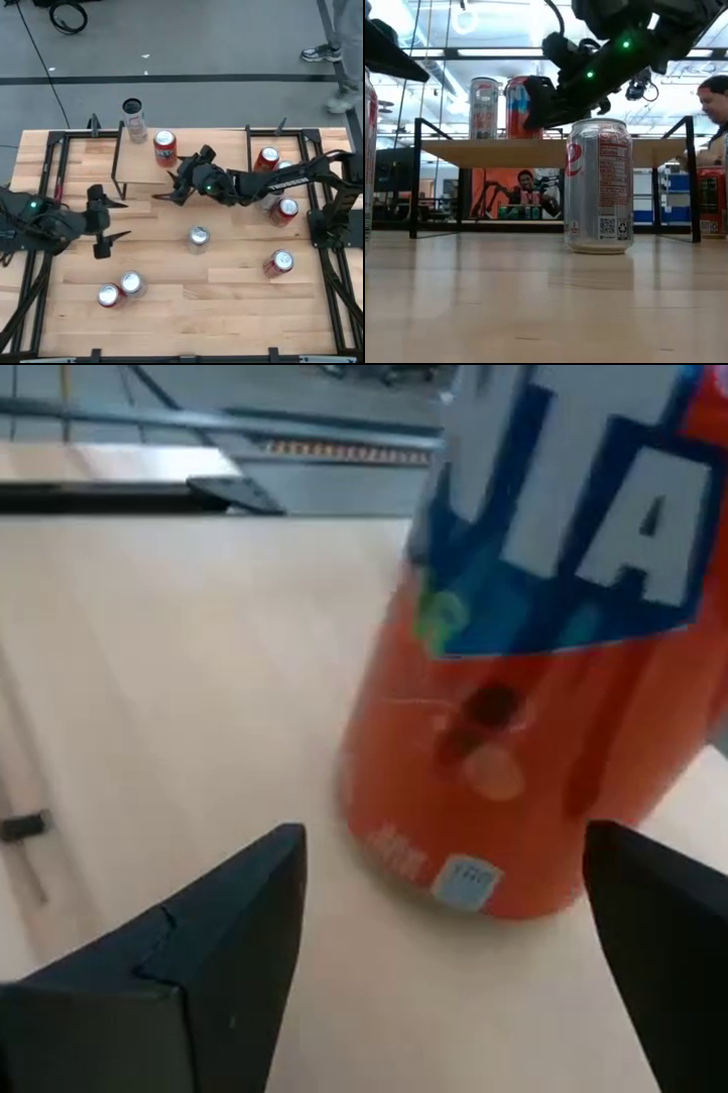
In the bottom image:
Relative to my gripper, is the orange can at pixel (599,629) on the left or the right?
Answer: right
